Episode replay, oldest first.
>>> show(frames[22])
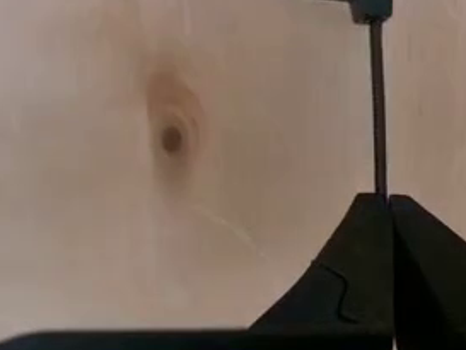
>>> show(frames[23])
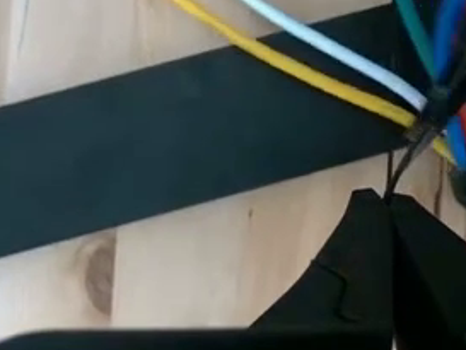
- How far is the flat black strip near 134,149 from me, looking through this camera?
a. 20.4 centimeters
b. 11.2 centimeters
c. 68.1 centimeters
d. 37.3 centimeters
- a.
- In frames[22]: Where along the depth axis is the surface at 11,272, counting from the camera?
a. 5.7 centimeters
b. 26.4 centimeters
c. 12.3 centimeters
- c.
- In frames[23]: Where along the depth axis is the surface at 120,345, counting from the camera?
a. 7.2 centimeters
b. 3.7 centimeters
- b.
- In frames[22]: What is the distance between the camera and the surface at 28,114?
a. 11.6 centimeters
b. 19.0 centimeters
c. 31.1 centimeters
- a.
